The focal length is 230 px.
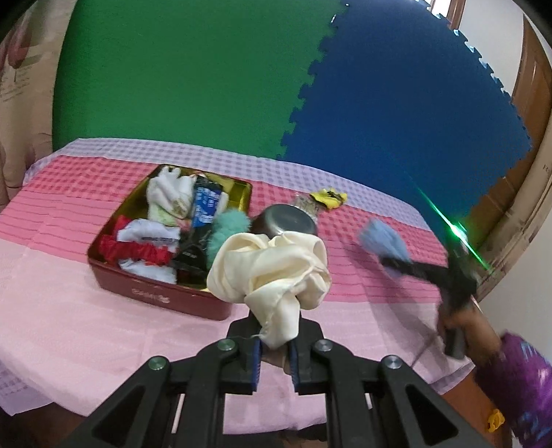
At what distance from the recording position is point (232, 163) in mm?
551

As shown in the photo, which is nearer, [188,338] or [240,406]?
[240,406]

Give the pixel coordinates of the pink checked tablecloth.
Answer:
[77, 317]

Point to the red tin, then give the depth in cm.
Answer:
[161,294], 20.9 cm

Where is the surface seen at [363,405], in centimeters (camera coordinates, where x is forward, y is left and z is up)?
(4.2, -2.4, -4.8)

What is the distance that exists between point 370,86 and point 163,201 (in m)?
0.594

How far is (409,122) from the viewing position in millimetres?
577

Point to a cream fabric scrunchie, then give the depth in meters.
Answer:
(269, 272), 0.095 meters

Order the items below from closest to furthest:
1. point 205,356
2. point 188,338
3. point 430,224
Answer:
point 205,356 → point 188,338 → point 430,224

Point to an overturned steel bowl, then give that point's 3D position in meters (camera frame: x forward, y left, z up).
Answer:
[283,221], at (0.353, -0.011, 0.004)

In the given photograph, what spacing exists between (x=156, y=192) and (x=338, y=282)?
1.018 ft

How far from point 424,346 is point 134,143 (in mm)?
806

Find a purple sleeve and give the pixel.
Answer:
(526, 383)

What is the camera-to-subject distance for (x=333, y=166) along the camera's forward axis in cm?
66.9

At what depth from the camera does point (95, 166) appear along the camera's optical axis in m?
0.388

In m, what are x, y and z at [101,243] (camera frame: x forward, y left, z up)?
(0.202, 0.200, -0.019)

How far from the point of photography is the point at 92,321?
0.175 m

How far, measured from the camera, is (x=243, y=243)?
0.108m

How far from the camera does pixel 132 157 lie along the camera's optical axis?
45.5 cm

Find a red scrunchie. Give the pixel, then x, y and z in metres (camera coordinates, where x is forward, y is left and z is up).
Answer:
[135, 250], at (0.231, 0.168, -0.028)

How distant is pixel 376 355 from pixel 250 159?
538 mm

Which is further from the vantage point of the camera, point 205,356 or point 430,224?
point 430,224

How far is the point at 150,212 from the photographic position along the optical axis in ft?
0.913
